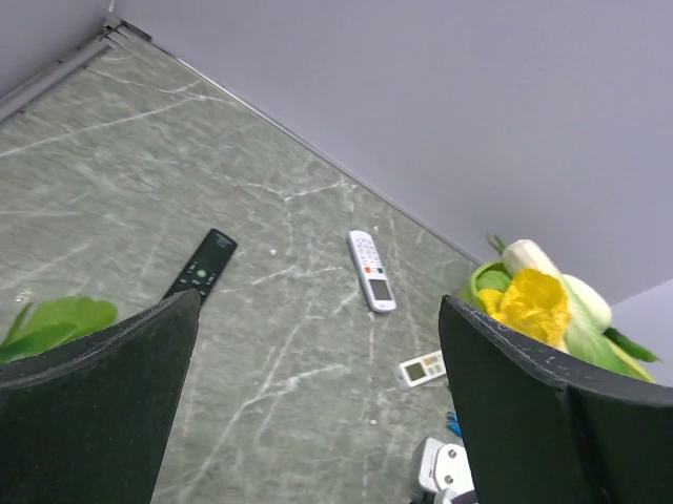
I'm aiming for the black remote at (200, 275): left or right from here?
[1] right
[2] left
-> 2
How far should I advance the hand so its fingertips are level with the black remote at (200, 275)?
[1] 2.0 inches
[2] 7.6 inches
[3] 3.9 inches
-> 2
